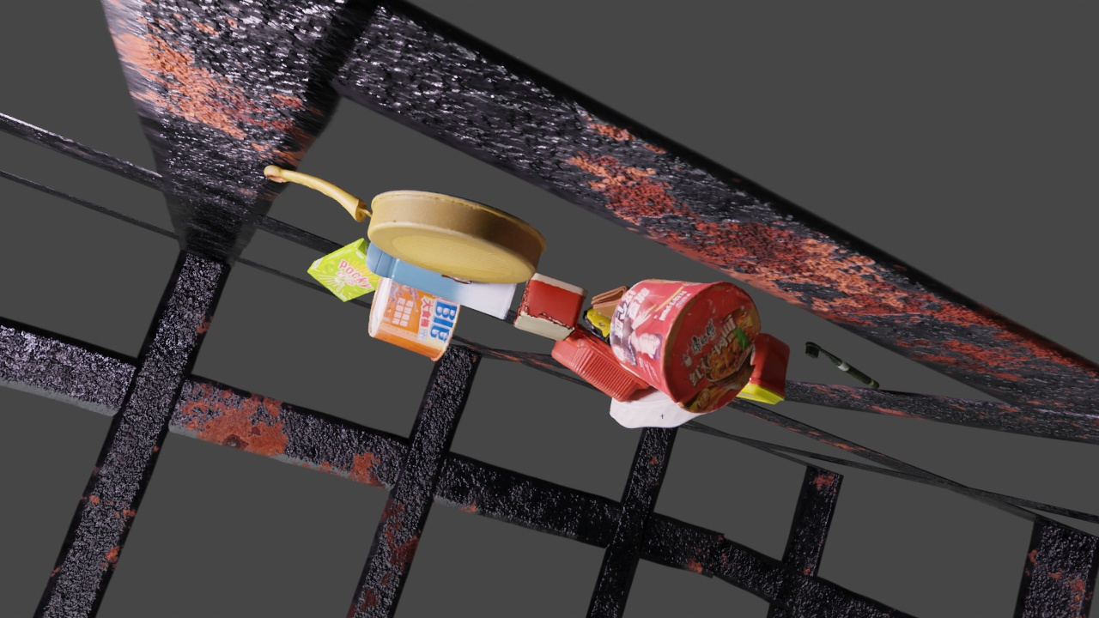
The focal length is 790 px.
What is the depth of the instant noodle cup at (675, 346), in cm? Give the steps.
Endpoints: (610, 331), (760, 331)
Actual size ≈ 16.0 cm
Size in the image = 760 - 610 = 150 px
Depth = focal length × actual size / size in the image = 790 × 16.0 / 150 = 84.3 cm
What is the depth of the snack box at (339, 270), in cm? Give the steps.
Endpoints: (308, 273), (369, 244)
Actual size ≈ 11.4 cm
Size in the image = √((369 - 308)² + (273 - 244)²) = 68 px
Depth = focal length × actual size / size in the image = 790 × 11.4 / 68 = 132.4 cm
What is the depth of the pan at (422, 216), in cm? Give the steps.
Endpoints: (263, 172), (544, 250)
Actual size ≈ 33.4 cm
Size in the image = √((544 - 263)² + (250 - 172)²) = 292 px
Depth = focal length × actual size / size in the image = 790 × 33.4 / 292 = 90.4 cm
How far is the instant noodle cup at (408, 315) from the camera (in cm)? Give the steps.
Endpoints: (371, 305), (453, 335)
Actual size ≈ 13.7 cm
Size in the image = √((453 - 371)² + (335 - 305)²) = 87 px
Depth = focal length × actual size / size in the image = 790 × 13.7 / 87 = 124.4 cm
